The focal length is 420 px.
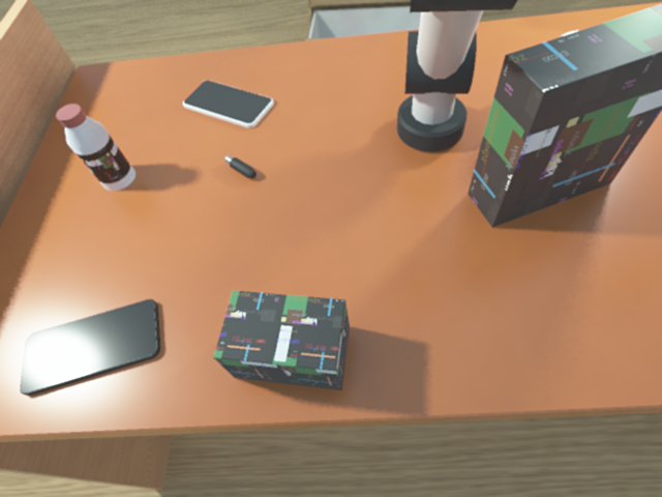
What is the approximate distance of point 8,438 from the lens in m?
0.446

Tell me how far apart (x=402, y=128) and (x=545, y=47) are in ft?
0.738

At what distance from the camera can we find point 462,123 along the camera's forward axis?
0.571 m

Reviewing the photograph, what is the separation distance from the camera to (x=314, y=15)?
5.119 ft

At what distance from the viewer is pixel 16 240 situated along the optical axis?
22.85 inches

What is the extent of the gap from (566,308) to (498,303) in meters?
0.070

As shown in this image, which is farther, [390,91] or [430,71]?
[390,91]

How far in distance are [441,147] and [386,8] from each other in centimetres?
120.9

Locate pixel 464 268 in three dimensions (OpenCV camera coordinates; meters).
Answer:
(0.155, 0.023, 0.491)

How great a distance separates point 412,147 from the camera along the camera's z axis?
59.4cm

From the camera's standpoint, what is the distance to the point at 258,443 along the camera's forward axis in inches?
41.56

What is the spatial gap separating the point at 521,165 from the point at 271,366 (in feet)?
1.033

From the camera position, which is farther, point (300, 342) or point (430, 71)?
point (430, 71)

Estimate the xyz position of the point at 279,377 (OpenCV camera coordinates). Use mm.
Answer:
(-51, 127, 419)

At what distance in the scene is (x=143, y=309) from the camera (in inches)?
19.46

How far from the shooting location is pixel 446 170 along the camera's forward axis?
572mm

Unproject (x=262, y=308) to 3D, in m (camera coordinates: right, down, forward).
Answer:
(-0.067, 0.058, 0.412)

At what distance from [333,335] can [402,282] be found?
0.135 m

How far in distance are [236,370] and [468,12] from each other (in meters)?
0.383

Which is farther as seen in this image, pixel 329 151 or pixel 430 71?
pixel 329 151

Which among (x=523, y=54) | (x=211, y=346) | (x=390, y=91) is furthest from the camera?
(x=390, y=91)

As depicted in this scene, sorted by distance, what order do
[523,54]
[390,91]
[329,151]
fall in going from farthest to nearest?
1. [390,91]
2. [329,151]
3. [523,54]

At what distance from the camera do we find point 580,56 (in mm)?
370
